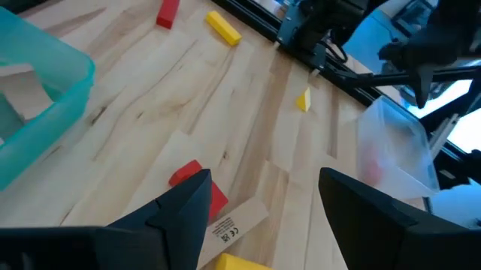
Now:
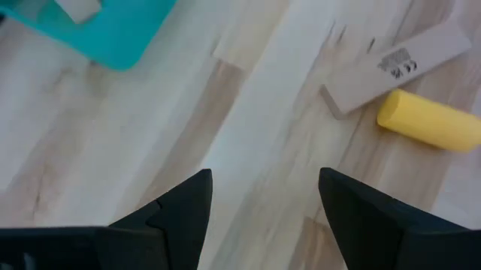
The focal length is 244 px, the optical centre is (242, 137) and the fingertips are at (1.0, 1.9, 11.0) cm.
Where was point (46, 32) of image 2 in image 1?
out of view
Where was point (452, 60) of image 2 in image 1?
[259, 223]
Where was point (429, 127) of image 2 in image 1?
out of view
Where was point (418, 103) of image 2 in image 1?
[238, 262]
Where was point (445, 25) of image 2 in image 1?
[253, 201]
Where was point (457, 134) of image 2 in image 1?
out of view
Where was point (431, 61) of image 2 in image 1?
[246, 227]
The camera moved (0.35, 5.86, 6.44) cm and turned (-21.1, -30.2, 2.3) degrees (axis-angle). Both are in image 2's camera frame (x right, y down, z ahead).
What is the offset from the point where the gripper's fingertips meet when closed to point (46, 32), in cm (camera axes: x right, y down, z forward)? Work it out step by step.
In image 1: out of view, so can't triangulate
Depth ≈ 21.4 cm
Right of the camera ≈ -17.4 cm
Down from the camera ≈ -9.4 cm
From the fingertips = (right, down, depth) - fingertips = (-17.4, -9.4, 21.4) - (1.0, 1.9, 11.0) = (-18.4, -11.3, 10.4) cm
Between the fingers? no
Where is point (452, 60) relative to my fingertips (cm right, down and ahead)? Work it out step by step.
In image 1: (259, 223)
Lens distortion: small
Without the rotation = (259, 223) rotated by (21.1, 30.2, -2.3) degrees = (405, 131)
Shift in y = 131 - 60 = 71 px
Pixels from centre = 131 - 137 = -6 px
Depth = (focal length · move down - pixels from centre · move ahead) / shift = (244 · 5.86 - (-6) · 6.44) / 71 = (1429.84 - (-38.64)) / 71 = 1468.48 / 71 = 20.7 cm
Right of the camera ≈ 18.0 cm
Down from the camera ≈ -6.7 cm
From the fingertips = (right, down, depth) - fingertips = (18.0, -6.7, 20.7) - (1.0, 1.9, 11.0) = (17.0, -8.6, 9.7) cm
Between the fingers? no
